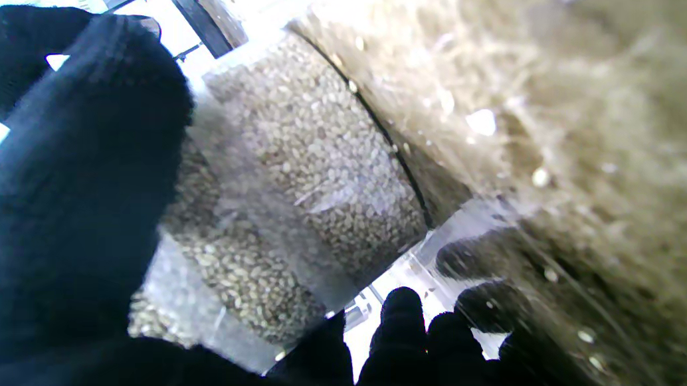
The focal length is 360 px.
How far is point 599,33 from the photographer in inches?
1.12

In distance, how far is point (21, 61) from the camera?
204 millimetres

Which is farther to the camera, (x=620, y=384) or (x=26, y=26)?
(x=26, y=26)

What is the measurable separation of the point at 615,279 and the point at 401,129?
45 mm

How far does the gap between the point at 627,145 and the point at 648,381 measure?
49 mm

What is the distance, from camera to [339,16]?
0.067 m

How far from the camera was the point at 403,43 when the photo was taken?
55mm

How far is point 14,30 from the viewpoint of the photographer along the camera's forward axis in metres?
0.200

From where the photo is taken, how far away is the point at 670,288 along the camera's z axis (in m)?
0.039

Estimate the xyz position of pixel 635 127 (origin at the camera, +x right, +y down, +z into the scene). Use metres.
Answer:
(0.027, -0.006, 0.031)

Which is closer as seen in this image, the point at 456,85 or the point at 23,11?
the point at 456,85

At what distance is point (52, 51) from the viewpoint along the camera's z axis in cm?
20.5

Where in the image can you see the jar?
[301,170]

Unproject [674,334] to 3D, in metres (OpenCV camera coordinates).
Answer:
(0.043, 0.019, 0.043)

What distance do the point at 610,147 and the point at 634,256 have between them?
0.016 metres

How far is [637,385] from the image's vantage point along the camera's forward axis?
0.060m

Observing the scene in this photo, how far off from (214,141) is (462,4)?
0.190 ft

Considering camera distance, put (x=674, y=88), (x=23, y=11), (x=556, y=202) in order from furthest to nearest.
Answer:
(x=23, y=11) → (x=556, y=202) → (x=674, y=88)
